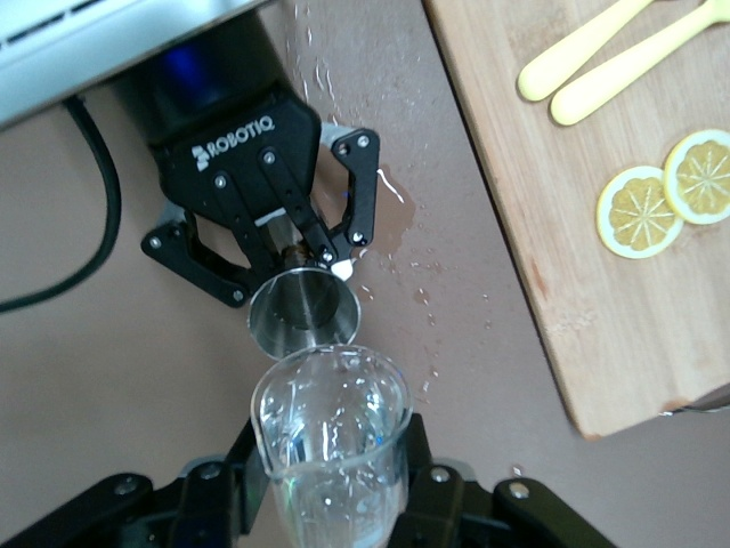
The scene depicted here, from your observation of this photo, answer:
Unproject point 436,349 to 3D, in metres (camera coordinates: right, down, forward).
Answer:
(0.049, 0.053, 0.319)

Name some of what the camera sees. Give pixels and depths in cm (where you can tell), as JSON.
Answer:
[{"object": "cup", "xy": [305, 314], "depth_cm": 19.2}, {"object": "clear glass beaker", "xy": [331, 438]}, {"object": "small puddle", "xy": [394, 187], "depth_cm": 29.5}]

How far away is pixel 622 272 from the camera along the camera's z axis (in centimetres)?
29.3

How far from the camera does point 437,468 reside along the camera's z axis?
0.117 metres

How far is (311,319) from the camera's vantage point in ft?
0.634

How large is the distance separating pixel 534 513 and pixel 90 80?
0.144 m

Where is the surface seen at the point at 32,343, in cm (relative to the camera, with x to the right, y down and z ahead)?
(-23.8, 4.8, 31.0)

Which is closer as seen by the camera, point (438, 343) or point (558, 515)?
point (558, 515)

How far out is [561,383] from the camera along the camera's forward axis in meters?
0.313

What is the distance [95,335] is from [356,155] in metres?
0.238

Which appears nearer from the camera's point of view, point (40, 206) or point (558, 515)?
point (558, 515)

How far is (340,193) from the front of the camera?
294 millimetres

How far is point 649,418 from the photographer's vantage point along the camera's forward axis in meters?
0.316

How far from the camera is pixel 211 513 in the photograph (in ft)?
0.310

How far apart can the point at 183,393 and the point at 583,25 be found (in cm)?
35.7

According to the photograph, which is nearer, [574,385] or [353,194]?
[353,194]

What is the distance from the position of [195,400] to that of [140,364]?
4.6cm

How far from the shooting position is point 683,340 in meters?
0.304
